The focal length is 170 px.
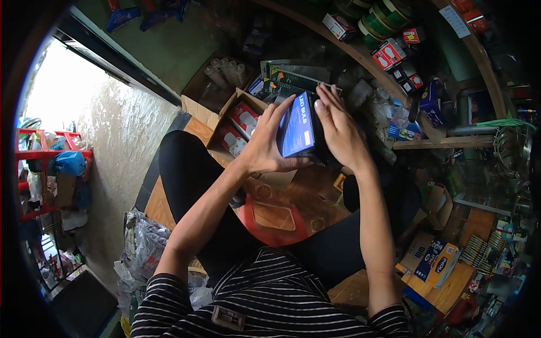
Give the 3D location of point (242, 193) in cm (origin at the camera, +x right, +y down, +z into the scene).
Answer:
(-16.6, 8.8, 76.1)

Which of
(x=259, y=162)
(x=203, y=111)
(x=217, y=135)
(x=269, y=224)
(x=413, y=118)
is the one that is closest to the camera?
(x=259, y=162)

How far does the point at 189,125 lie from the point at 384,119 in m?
1.052

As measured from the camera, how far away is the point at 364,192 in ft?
0.865

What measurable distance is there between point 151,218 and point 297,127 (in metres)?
1.089

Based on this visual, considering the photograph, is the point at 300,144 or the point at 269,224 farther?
the point at 269,224

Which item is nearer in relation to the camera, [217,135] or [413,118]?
[413,118]

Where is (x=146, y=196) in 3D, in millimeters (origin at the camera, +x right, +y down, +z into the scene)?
(-848, 147, 853)

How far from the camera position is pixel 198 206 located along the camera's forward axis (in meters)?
0.305

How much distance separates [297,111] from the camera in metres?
0.291

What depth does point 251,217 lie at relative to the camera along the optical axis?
63.5cm

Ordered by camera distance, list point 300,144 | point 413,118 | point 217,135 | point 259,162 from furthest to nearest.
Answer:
point 217,135, point 413,118, point 259,162, point 300,144

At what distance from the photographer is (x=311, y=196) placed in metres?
0.997

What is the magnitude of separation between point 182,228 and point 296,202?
30.22 inches

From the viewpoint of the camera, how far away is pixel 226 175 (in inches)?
12.82

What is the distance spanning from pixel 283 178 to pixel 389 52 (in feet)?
2.019

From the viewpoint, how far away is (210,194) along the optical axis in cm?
31.5

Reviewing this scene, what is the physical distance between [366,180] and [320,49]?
56.5 centimetres

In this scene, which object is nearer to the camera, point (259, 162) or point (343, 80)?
point (259, 162)

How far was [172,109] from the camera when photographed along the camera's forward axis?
887mm

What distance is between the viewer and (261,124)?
1.051ft

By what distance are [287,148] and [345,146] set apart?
0.104m

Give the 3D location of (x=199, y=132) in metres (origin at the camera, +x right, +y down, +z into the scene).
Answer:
(-0.451, -0.227, 0.877)
